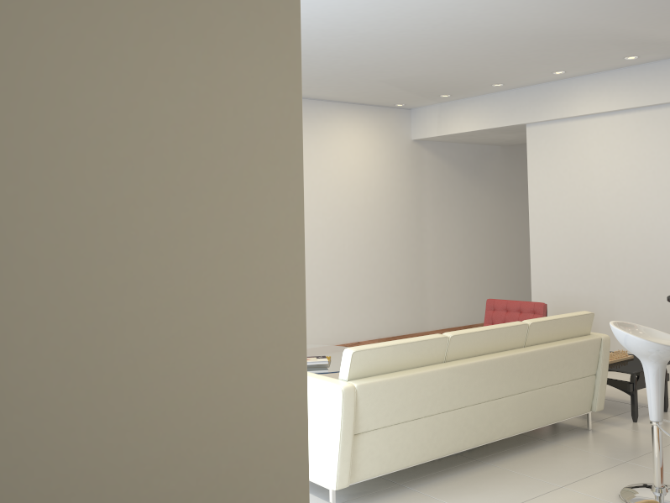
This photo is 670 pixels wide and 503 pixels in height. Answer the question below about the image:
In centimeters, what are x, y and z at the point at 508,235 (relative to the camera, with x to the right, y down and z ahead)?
(269, -25, 1144)

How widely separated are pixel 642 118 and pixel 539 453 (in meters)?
3.97

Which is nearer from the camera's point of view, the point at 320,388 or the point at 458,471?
the point at 320,388

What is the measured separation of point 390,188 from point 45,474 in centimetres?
848

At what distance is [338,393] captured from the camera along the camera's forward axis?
165 inches

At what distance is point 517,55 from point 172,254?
5764 mm

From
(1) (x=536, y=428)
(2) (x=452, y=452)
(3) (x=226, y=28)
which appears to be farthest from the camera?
(1) (x=536, y=428)

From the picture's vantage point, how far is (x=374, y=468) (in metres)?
4.44

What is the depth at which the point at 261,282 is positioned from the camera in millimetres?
2057

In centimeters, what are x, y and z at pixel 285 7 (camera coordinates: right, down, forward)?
(-14, -70, 208)

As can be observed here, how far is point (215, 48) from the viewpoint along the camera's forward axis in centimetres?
195

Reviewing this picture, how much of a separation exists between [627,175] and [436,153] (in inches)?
130

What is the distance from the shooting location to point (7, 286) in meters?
1.67

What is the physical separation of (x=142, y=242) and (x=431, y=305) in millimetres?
8844

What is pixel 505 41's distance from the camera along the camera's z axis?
6339mm

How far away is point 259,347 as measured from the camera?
206 cm

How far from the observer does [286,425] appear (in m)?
2.12

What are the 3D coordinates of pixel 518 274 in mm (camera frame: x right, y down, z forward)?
(2868, 353, 11583)

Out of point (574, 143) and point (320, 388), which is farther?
point (574, 143)

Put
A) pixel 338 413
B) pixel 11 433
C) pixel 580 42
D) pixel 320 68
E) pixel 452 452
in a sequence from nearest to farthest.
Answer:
pixel 11 433 → pixel 338 413 → pixel 452 452 → pixel 580 42 → pixel 320 68

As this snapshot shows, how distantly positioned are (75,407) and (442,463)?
3762 millimetres

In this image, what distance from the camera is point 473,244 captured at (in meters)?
11.0

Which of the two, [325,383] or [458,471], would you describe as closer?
[325,383]
